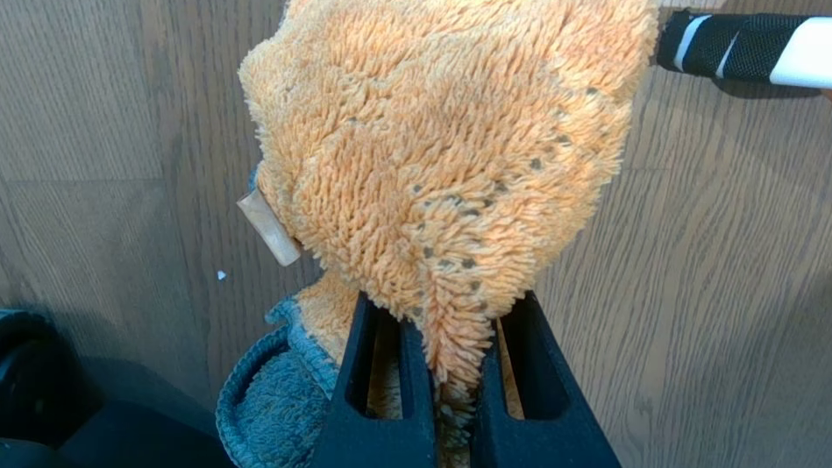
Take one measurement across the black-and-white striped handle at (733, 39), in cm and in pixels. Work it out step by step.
Actual size ≈ 3.3 cm
Edge pixels: (731, 78), (735, 14)
Apparent size = √((735 − 731)² + (78 − 14)²) = 64 px
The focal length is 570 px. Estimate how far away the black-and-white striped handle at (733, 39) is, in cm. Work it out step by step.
Depth = focal length × actual size / apparent size = 570 × 3.3 / 64 = 29.4 cm
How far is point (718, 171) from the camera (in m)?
0.409
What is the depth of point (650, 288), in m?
0.451
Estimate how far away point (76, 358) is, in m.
0.501
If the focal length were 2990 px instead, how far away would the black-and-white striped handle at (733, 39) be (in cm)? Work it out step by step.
Depth = focal length × actual size / apparent size = 2990 × 3.3 / 64 = 154.2 cm
